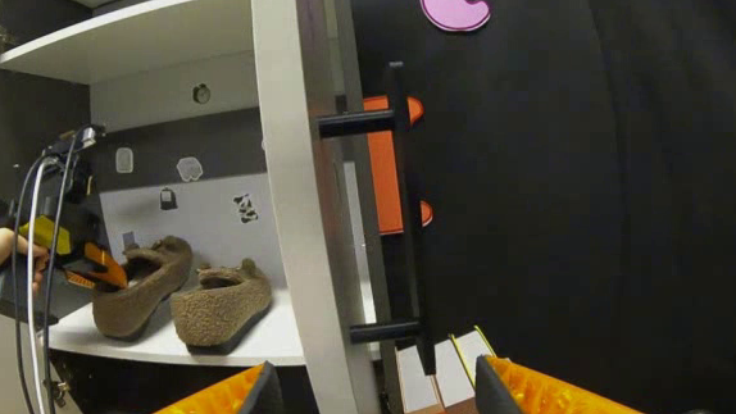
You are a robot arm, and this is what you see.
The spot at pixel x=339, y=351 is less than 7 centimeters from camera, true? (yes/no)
no
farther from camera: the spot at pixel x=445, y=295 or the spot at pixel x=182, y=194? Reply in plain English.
Depth comparison of the spot at pixel x=445, y=295 and the spot at pixel x=182, y=194: the farther is the spot at pixel x=445, y=295.
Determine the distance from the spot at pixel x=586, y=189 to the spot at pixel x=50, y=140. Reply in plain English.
The spot at pixel x=586, y=189 and the spot at pixel x=50, y=140 sit about 106.4 centimeters from each other.
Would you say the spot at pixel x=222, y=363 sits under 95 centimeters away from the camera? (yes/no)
yes
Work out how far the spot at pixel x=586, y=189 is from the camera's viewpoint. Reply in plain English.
Seen from the camera, the spot at pixel x=586, y=189 lies at a depth of 81.1 centimeters.
